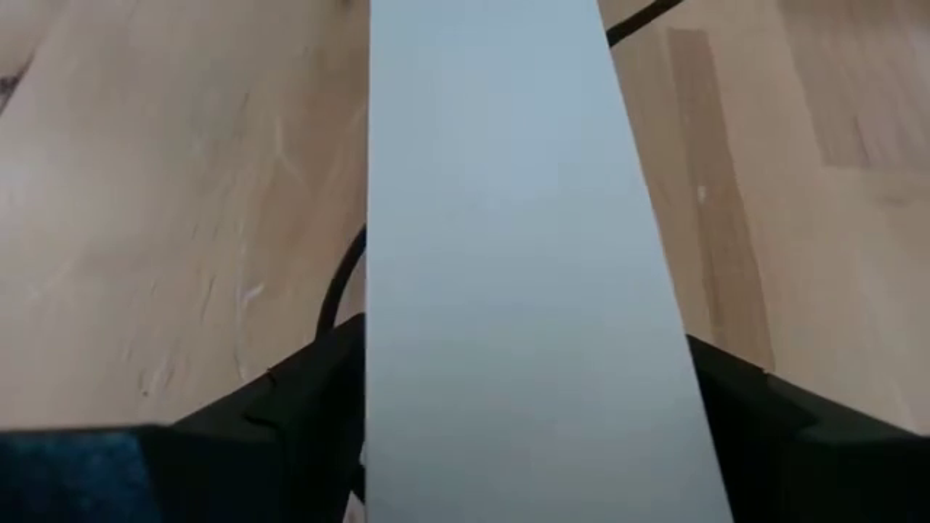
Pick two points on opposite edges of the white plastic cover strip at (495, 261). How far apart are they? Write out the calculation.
Actual size ≈ 4.9 cm
Edge pixels: (368, 261), (663, 261)
Size in pixels = 663 - 368 = 295 px
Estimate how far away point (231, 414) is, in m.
0.062
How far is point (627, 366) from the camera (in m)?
0.072
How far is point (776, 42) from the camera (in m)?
0.158
